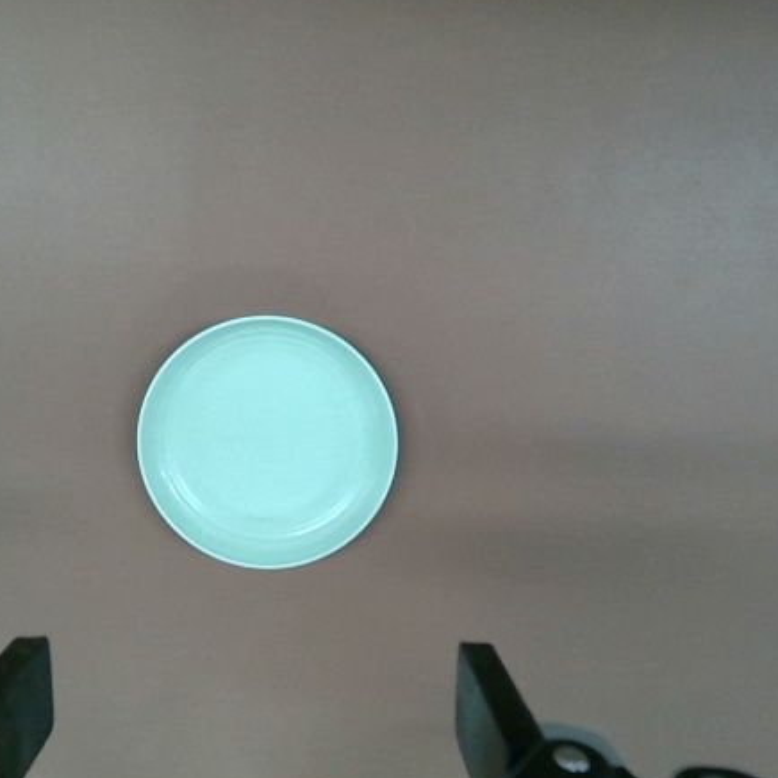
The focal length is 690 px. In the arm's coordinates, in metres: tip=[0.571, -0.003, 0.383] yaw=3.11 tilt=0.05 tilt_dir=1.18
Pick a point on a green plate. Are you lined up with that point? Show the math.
Green plate: at (266, 443)
Where the gripper would land: (295, 403)
Gap right in the picture ~ -0.023 m
Gap up in the picture ~ -0.032 m
Picture right, in the arm's axes = (cos(yaw), sin(yaw)) = (cos(3.11), sin(3.11)) = (-1.000, 0.032)
Picture up, in the arm's axes = (-sin(yaw), cos(yaw)) = (-0.032, -1.000)
Move = gap right * picture right + gap up * picture up = -0.023 * (-1.000, 0.032) + (-0.032) * (-0.032, -1.000) = (0.024, 0.031) m
New position = tip + move = (0.571, -0.003) + (0.024, 0.031) = (0.595, 0.028) m
Distance to move = sqrt(0.024**2 + 0.031**2) = 0.039 m
Lined up (within 0.02 m)? 0.039 >= 0.02, so no
